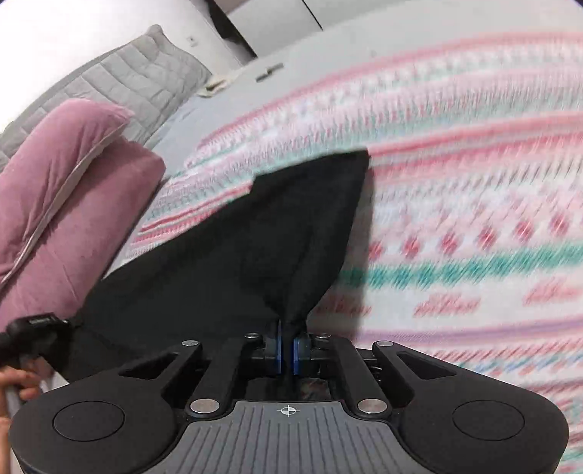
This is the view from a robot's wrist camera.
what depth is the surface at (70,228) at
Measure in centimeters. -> 46.1 cm
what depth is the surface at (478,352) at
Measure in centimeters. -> 12.0 cm
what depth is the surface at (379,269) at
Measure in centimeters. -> 19.0 cm
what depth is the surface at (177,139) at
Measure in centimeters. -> 94.2 cm
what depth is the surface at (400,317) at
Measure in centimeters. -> 16.1 cm
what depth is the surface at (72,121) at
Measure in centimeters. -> 43.8 cm
